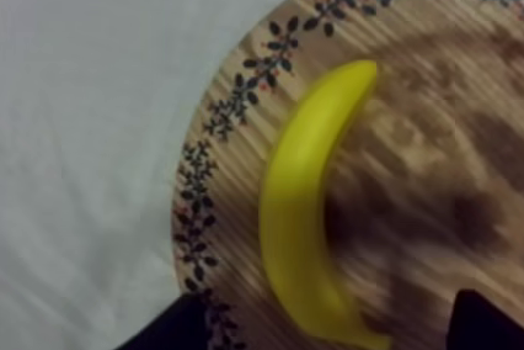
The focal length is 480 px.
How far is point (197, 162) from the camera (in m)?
0.295
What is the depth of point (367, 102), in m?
0.272
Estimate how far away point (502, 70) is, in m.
0.256
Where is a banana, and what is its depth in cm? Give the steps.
Pixel: (304, 207)
Edge pixels: (314, 85), (328, 340)
Size in the image = sqrt((328 - 314)^2 + (340 - 85)^2) = 255 px
Real size: about 15.0 cm
Depth = focal length * real size / size in the image = 480 * 15.0 / 255 = 28.2 cm
